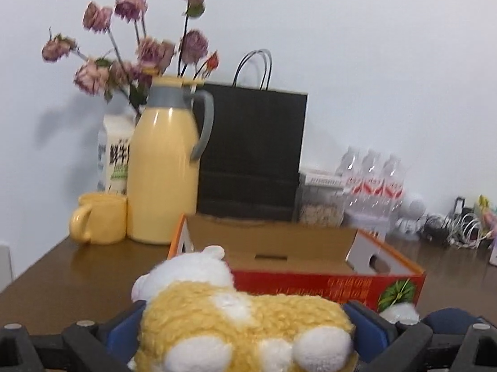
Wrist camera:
For which would a laser rangefinder at the camera measure a longer light flight time: the yellow jug or the yellow-and-white plush toy?
The yellow jug.
If the items were listed from top to bottom as they appear in the image, would the yellow jug come before the yellow-and-white plush toy?
Yes.
In normalised coordinates running from -1 at the right edge to +1 at the left edge, is the yellow jug's horizontal coordinate negative or positive?
Positive.
Starting at the middle of the photo, does the path to the yellow jug head towards or away from the left border?
Towards.
